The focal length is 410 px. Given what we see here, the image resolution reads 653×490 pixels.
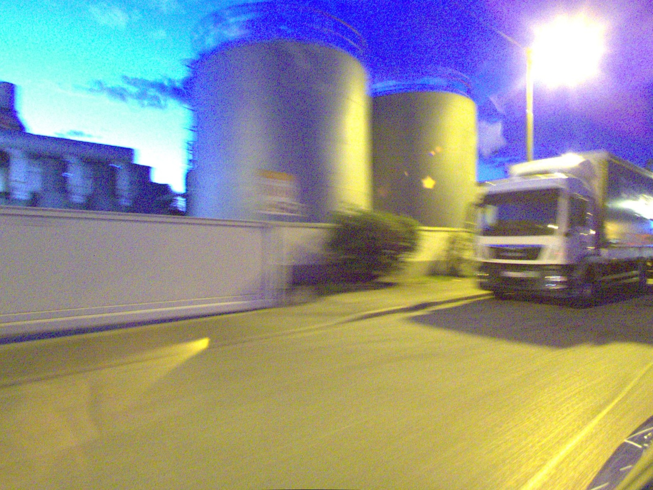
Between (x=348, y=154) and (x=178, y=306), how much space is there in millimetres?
8251

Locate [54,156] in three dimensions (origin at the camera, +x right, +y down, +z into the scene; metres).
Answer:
(-14.51, -4.52, 21.01)

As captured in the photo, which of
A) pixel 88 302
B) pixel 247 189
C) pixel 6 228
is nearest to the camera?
pixel 6 228

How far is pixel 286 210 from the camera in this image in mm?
11045

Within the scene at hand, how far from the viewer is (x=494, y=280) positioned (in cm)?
1048

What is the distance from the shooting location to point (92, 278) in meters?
6.82

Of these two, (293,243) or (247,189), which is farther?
(247,189)

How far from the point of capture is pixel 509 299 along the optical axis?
426 inches

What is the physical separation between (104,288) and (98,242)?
0.78 m

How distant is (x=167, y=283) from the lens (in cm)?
772

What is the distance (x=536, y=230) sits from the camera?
970 cm

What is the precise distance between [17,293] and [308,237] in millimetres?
6940

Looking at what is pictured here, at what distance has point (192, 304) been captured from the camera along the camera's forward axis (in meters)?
8.05

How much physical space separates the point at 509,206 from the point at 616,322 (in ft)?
14.6

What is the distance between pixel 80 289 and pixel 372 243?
7079 mm

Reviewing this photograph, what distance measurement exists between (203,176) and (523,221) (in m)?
9.89

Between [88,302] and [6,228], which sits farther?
[88,302]

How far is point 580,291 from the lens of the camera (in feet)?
31.7

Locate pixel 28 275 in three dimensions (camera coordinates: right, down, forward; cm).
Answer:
(-468, 45, 620)

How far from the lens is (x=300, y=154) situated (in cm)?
1297

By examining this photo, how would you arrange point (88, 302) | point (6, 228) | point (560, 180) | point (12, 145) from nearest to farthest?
point (6, 228) → point (88, 302) → point (560, 180) → point (12, 145)

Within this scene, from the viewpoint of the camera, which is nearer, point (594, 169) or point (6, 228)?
point (6, 228)

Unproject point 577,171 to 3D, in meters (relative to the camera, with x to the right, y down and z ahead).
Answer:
(6.32, -1.78, 10.45)
